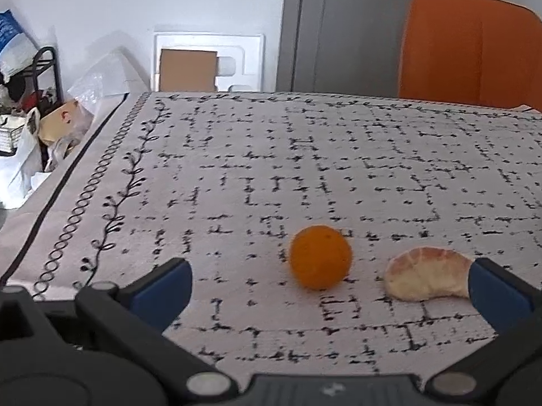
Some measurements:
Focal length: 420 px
If I drag the orange at [319, 257] straight toward the peeled pomelo segment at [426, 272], which way does it move in the image, right or left? -> Right
Someone told to hand over the left one of the peeled pomelo segment and the orange at [319, 257], as seen in this photo, gives the peeled pomelo segment. Was that wrong? -> Yes
